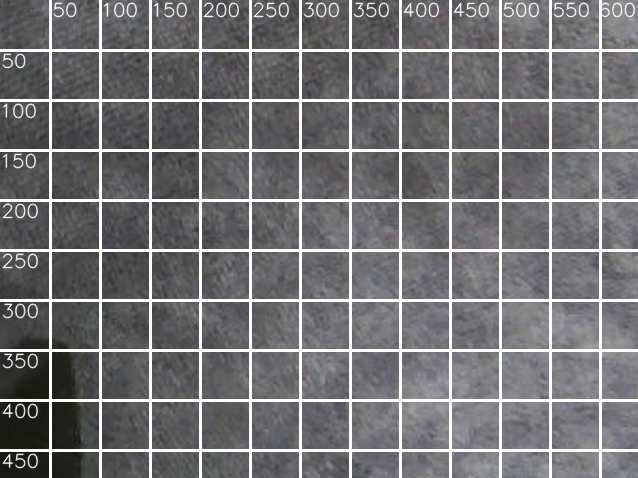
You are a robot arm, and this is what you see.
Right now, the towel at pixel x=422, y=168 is 0.084 m from the gripper tips.
